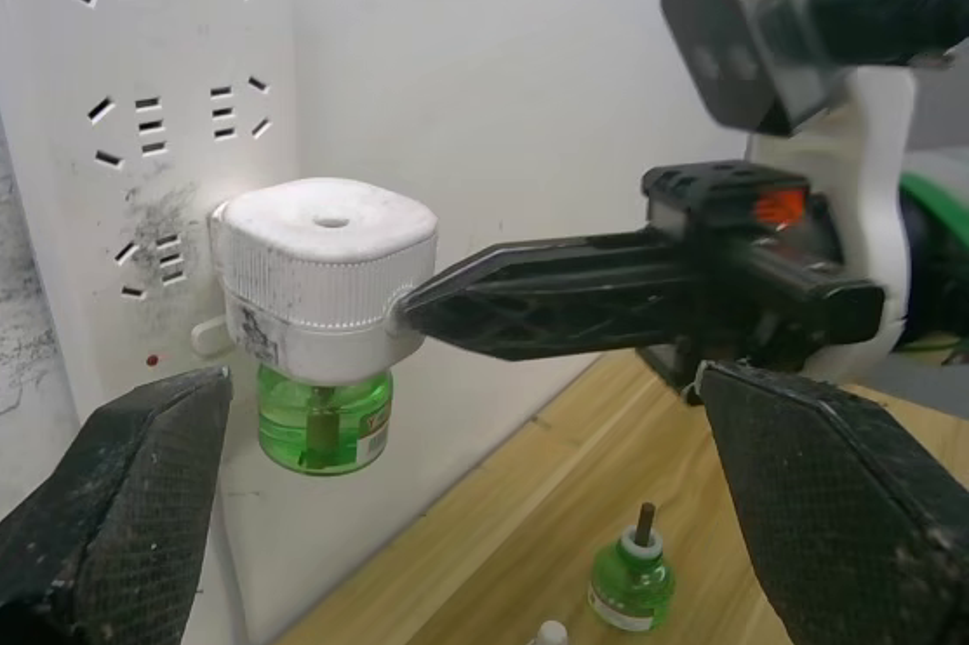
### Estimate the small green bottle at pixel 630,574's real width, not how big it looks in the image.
About 4.4 cm

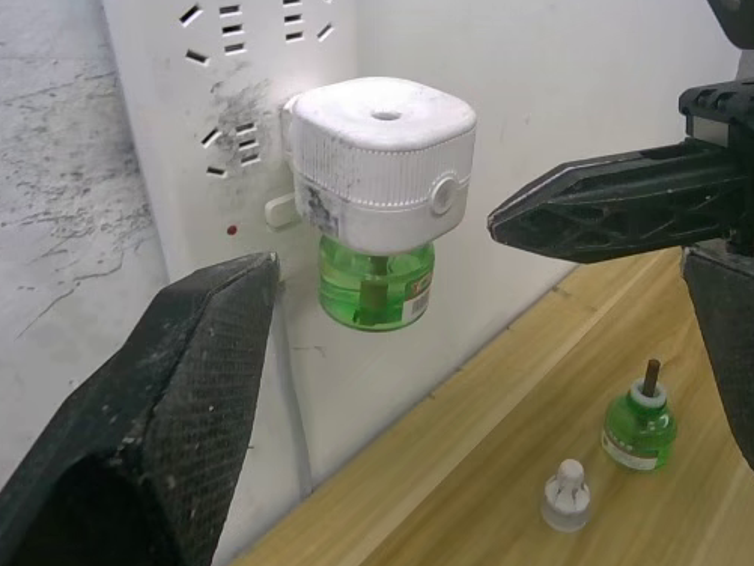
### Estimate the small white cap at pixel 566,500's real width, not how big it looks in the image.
About 2.7 cm

